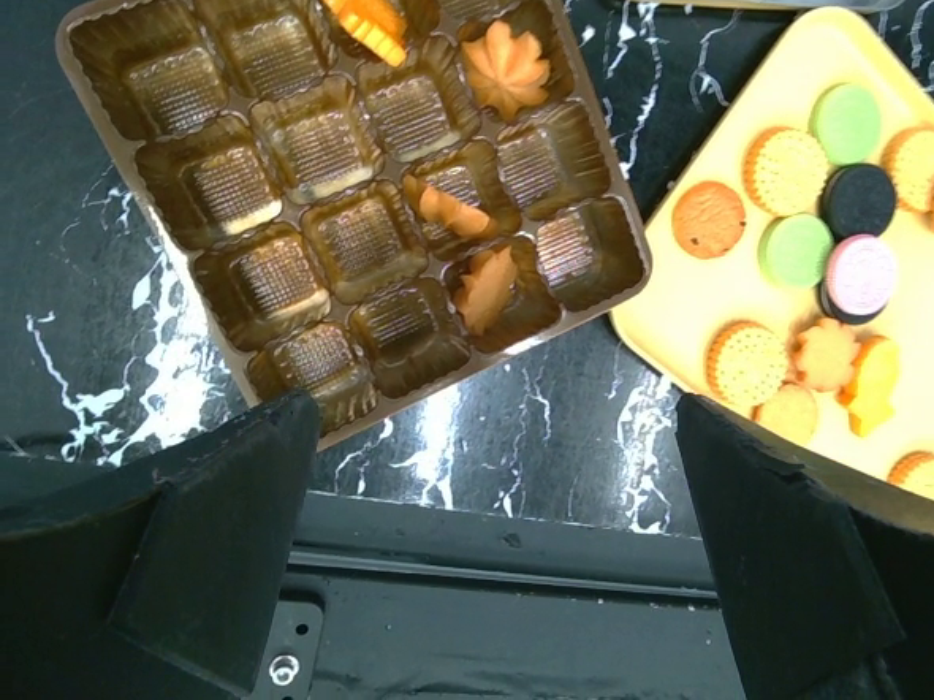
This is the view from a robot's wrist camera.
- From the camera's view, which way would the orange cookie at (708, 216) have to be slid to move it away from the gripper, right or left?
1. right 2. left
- 1
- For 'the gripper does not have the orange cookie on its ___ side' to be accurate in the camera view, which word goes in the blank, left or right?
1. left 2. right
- 1
